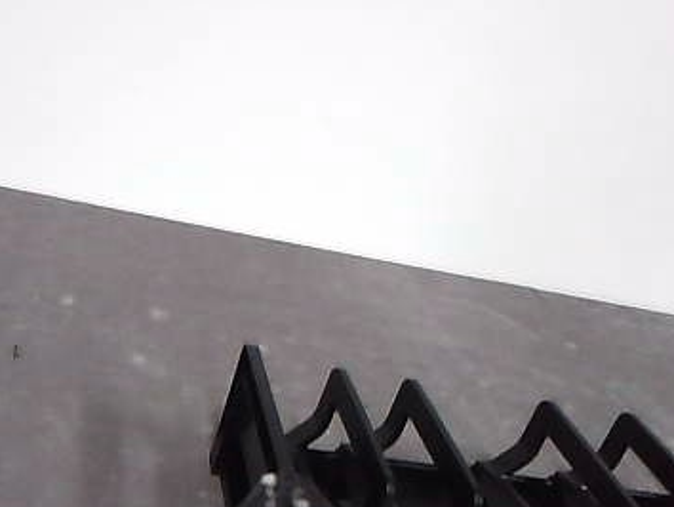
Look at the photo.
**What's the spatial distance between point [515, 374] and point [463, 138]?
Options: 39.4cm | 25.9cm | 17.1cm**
25.9cm

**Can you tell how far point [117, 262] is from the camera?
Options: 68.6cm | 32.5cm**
68.6cm

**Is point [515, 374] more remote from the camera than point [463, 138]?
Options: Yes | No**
No

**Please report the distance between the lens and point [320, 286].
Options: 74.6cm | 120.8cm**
74.6cm

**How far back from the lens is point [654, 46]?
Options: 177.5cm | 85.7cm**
85.7cm

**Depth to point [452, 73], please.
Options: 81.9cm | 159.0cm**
81.9cm

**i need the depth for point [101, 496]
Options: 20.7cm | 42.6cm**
42.6cm

